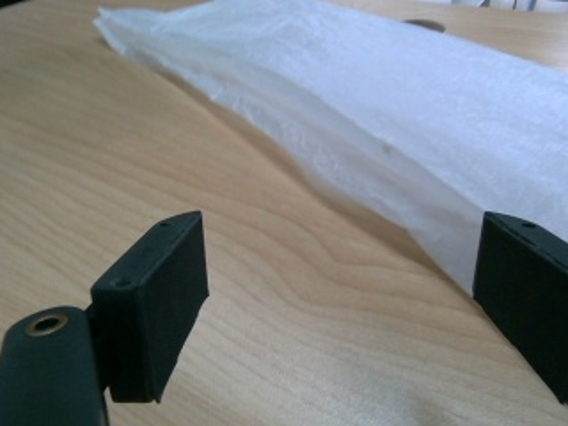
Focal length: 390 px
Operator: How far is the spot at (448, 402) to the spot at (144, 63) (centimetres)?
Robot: 35.8 centimetres
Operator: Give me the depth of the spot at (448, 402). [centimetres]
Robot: 12.5 centimetres
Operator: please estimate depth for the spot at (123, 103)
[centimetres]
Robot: 30.3 centimetres
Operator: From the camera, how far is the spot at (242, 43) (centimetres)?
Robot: 37.1 centimetres
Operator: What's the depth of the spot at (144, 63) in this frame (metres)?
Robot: 0.359 metres
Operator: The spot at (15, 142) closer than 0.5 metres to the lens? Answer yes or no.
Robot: Yes
